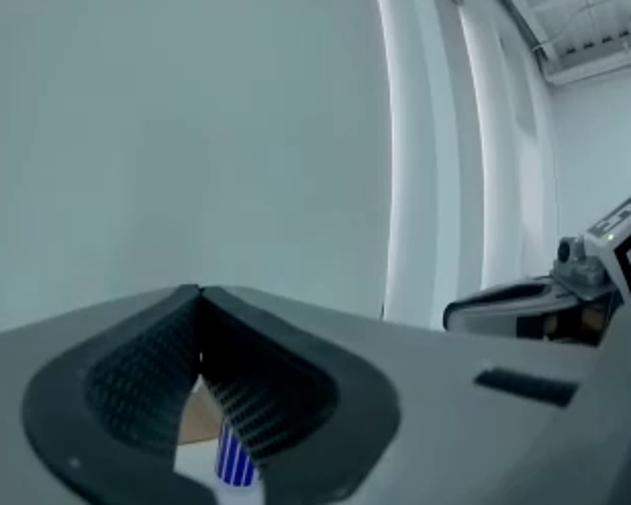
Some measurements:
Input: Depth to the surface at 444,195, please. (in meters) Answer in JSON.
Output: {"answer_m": 1.230}
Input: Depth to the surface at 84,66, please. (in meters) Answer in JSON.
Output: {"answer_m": 0.457}
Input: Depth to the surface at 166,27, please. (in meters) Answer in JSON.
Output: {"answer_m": 0.563}
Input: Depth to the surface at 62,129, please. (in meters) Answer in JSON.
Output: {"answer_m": 0.462}
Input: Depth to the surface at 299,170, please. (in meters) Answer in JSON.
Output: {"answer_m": 0.916}
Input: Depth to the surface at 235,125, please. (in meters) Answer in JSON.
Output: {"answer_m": 0.749}
